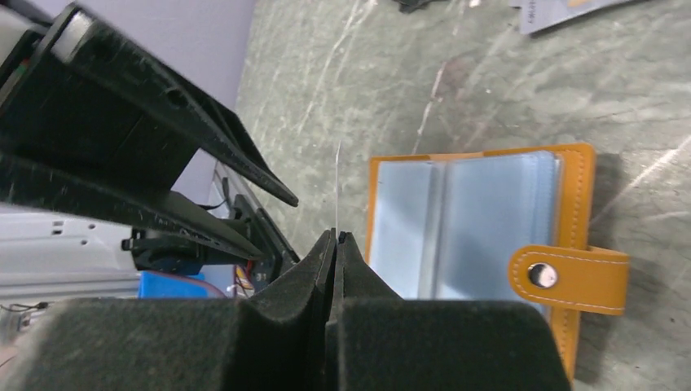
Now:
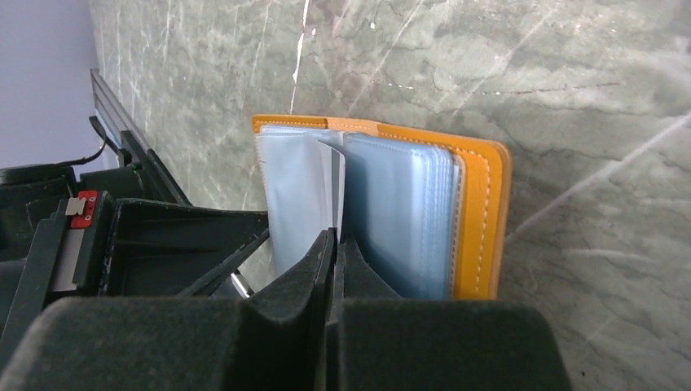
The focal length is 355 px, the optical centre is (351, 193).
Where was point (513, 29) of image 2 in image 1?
[592, 81]
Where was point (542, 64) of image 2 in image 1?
[613, 98]
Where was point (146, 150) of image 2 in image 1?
[256, 209]
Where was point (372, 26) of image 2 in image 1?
[488, 91]
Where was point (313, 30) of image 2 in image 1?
[439, 99]
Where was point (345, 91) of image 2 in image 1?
[463, 135]
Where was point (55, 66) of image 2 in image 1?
hidden
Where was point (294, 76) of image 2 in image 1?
[419, 130]
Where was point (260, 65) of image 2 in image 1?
[389, 127]
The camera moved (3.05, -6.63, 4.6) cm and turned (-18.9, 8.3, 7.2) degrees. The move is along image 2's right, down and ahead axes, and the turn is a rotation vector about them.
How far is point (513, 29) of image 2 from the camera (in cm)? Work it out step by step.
Same point in image 1: (592, 81)
Lens distortion: small
Without the rotation = (592, 81) rotated by (18.9, -8.3, -7.2) degrees = (535, -82)
Shift in y = -82 − 29 = -111 px
Pixels from centre = -82 − 193 = -275 px
Depth = (focal length × move down − pixels from centre × move ahead) / shift = (355 × (-6.63) − (-275) × 4.6) / (-111) = (-2353.65 − (-1265)) / (-111) = -1088.65 / (-111) = 9.8 cm
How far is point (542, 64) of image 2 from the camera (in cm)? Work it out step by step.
Same point in image 1: (613, 98)
Lens distortion: small
Without the rotation = (613, 98) rotated by (18.9, -8.3, -7.2) degrees = (554, -62)
Shift in y = -62 − 64 = -126 px
Pixels from centre = -62 − 193 = -255 px
Depth = (focal length × move down − pixels from centre × move ahead) / shift = (355 × (-6.63) − (-255) × 4.6) / (-126) = (-2353.65 − (-1173)) / (-126) = -1180.65 / (-126) = 9.4 cm
